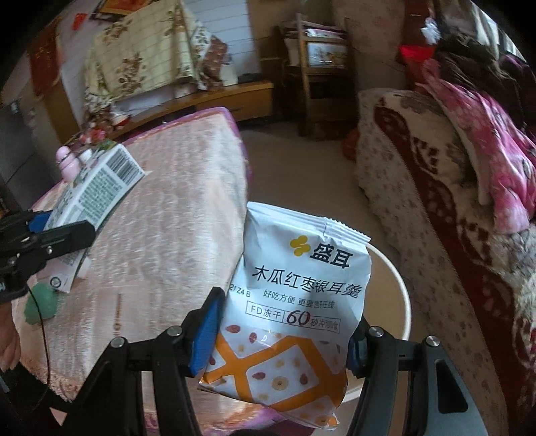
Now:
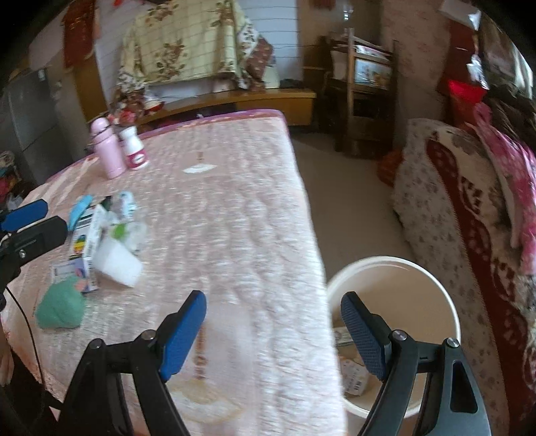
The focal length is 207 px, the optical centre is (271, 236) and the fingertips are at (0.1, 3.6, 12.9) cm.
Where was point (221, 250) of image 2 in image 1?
[140, 240]
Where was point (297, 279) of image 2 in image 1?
[186, 256]
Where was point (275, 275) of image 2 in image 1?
[171, 254]
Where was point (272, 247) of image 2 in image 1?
[174, 231]
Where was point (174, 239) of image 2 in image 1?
[113, 237]
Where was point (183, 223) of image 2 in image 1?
[120, 224]
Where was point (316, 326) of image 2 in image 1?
[194, 296]
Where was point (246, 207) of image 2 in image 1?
[164, 202]
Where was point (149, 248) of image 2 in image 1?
[97, 248]
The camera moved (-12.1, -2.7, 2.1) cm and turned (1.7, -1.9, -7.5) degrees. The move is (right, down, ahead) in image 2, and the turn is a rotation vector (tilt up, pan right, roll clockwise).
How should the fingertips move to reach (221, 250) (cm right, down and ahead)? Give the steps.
Same point in image 1: (140, 240)
Lens distortion: too large to triangulate
Depth ≈ 23.7 cm
Right of the camera ≈ -5.9 cm
Down from the camera ≈ 1.7 cm
Offset = (right, down, depth) - fingertips = (-5.9, 1.7, 23.7) - (0.1, 3.6, 12.9) = (-6.0, -1.9, 10.8) cm
Between the fingers? no
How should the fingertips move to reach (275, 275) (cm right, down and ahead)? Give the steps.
Same point in image 1: (171, 254)
Lens distortion: too large to triangulate
Depth ≈ 21.1 cm
Right of the camera = (x - centre x) · depth / focal length = (275 - 271) · 21.1 / 207 = 0.4 cm
Down from the camera = (y - centre y) · depth / focal length = (275 - 236) · 21.1 / 207 = 4.0 cm
Offset = (right, down, depth) - fingertips = (0.4, 4.0, 21.1) - (0.1, 3.6, 12.9) = (0.3, 0.4, 8.2) cm
Between the fingers? no
